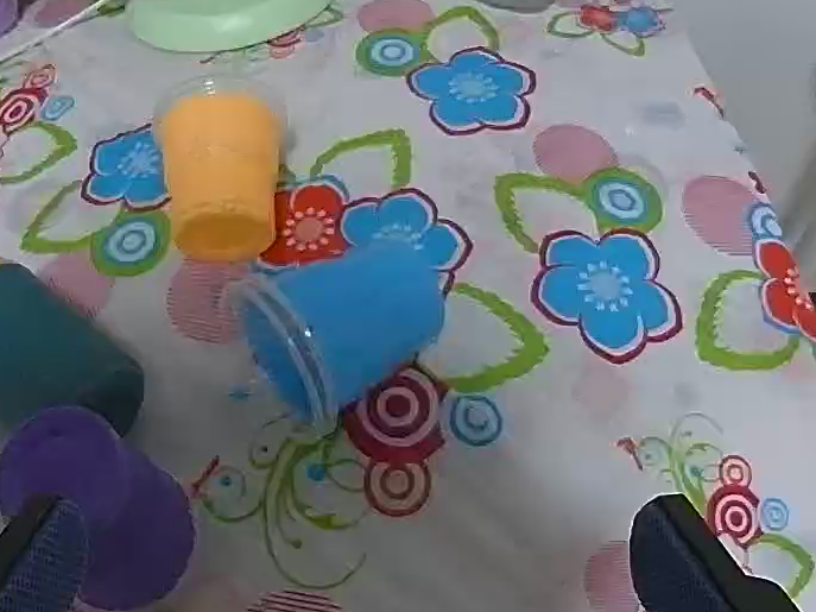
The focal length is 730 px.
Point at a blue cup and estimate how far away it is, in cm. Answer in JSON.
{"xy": [326, 328], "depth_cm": 29.1}
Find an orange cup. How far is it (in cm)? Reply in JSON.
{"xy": [220, 130], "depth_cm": 36.7}
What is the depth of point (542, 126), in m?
0.45
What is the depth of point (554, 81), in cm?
47.2
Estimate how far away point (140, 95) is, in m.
0.49
